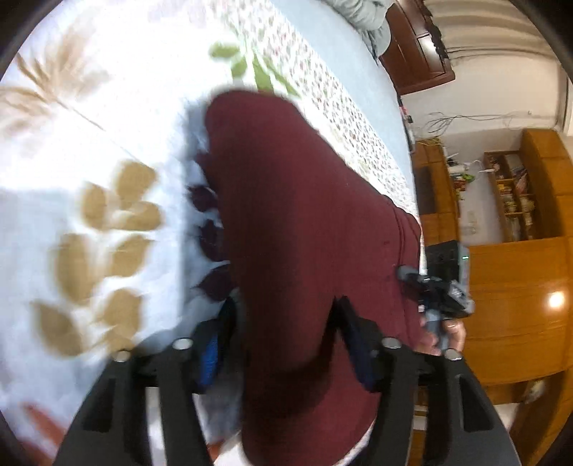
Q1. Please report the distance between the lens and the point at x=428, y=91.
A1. 1256 mm.

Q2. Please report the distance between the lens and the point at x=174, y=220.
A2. 85 mm.

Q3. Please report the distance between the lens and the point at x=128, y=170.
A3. 67 mm.

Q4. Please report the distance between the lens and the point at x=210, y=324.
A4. 84 mm.

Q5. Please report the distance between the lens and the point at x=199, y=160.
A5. 96 mm.

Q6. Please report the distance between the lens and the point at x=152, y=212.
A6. 76 mm.

